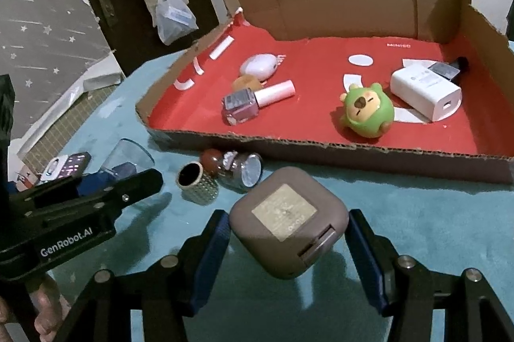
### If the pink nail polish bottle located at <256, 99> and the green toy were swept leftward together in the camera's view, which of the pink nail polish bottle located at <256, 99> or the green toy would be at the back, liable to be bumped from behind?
the green toy

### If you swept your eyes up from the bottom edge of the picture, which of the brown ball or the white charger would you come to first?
the brown ball

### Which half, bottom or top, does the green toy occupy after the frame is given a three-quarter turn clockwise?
top

